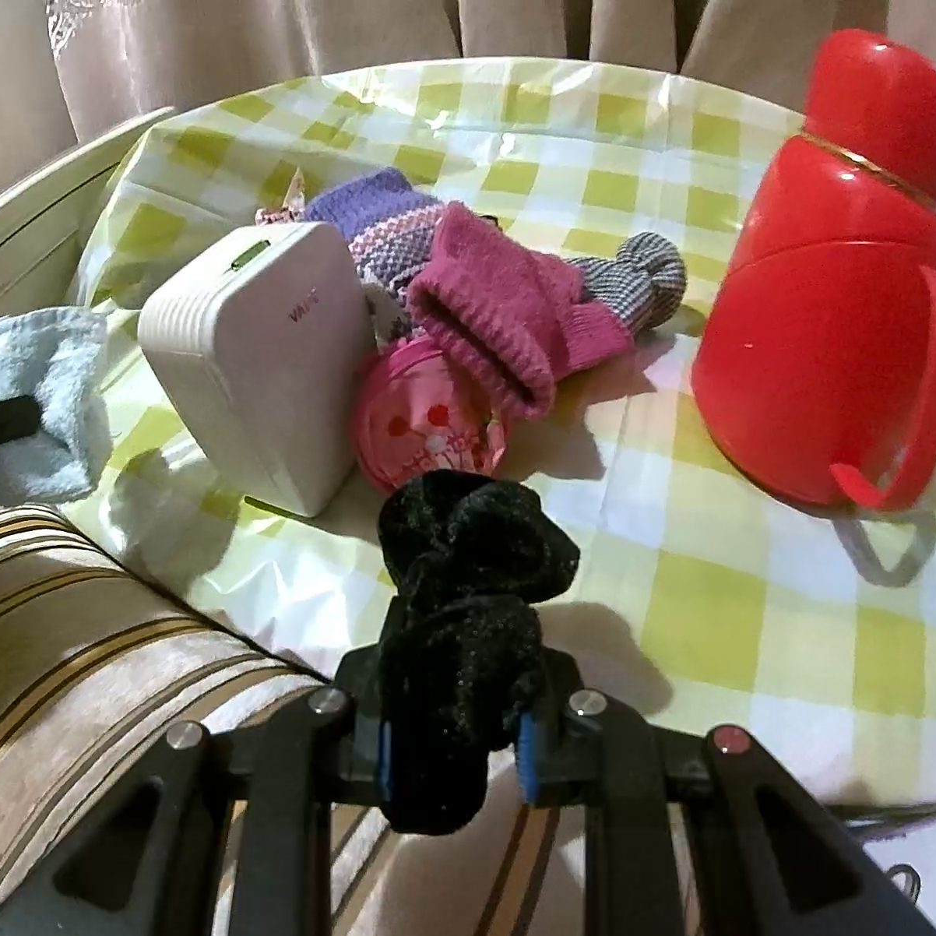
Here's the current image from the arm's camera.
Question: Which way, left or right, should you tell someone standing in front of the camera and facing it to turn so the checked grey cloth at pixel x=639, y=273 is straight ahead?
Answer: Left.

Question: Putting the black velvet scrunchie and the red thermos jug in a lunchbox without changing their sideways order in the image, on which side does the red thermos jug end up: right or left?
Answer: Right.

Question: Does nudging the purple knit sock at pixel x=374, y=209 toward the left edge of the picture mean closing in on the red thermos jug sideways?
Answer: No.

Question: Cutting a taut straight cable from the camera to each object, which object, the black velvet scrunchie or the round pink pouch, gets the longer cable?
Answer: The round pink pouch.

